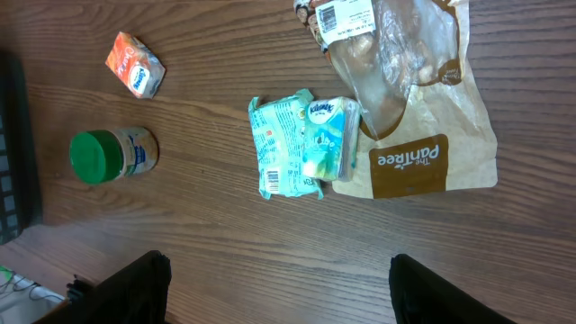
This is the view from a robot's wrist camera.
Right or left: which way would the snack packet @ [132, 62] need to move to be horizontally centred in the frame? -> Right
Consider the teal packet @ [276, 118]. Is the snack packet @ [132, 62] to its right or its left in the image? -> Left
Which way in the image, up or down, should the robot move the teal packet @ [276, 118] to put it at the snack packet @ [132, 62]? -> Up
